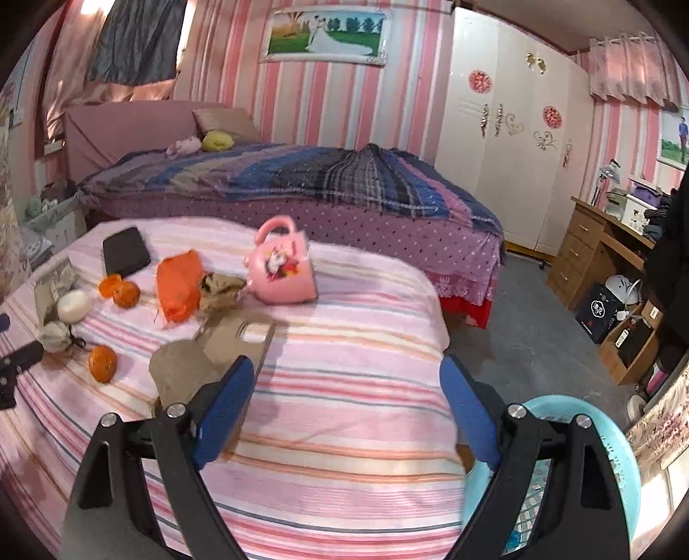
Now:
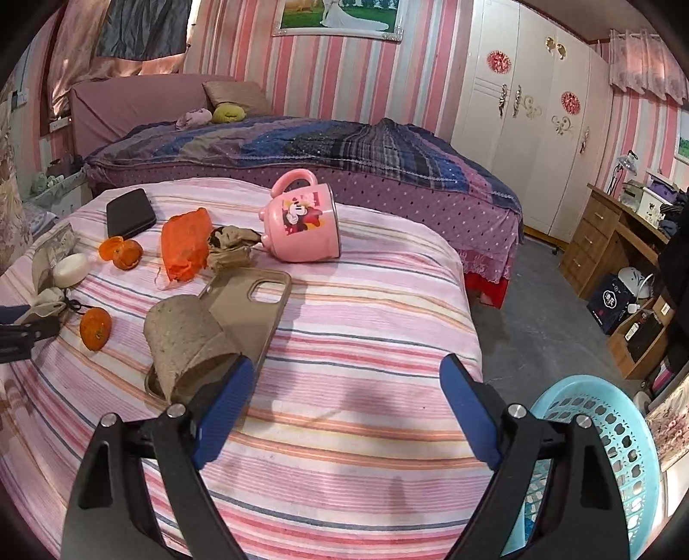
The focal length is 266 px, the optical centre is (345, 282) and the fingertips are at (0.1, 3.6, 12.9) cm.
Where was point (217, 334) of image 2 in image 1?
[211, 372]
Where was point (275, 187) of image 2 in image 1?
[258, 233]
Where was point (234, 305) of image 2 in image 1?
[224, 345]
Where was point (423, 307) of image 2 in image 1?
[393, 342]
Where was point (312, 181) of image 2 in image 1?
[291, 228]
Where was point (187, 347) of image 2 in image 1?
[187, 385]
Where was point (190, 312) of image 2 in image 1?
[187, 354]
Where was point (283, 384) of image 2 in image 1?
[269, 413]
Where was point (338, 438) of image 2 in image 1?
[316, 457]
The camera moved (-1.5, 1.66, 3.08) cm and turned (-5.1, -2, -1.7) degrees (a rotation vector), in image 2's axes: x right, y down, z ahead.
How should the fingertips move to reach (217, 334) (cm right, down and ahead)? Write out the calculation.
In image 1: (211, 372)
Lens distortion: too large to triangulate
Depth ≈ 14.8 cm
Right of the camera ≈ -7.9 cm
Down from the camera ≈ 3.1 cm
From the fingertips = (right, down, depth) - fingertips = (-7.9, 3.1, 14.8) - (0.1, 3.6, 12.9) = (-8.0, -0.5, 1.9) cm
Between the fingers? no
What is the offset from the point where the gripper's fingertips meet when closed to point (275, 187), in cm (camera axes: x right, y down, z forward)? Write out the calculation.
In image 1: (258, 233)
Lens distortion: too large to triangulate
Depth ≈ 27.1 cm
Right of the camera ≈ -7.6 cm
Down from the camera ≈ -10.5 cm
From the fingertips = (right, down, depth) - fingertips = (-7.6, -10.5, 27.1) - (0.1, 3.6, 12.9) = (-7.7, -14.1, 14.2) cm
Between the fingers? no
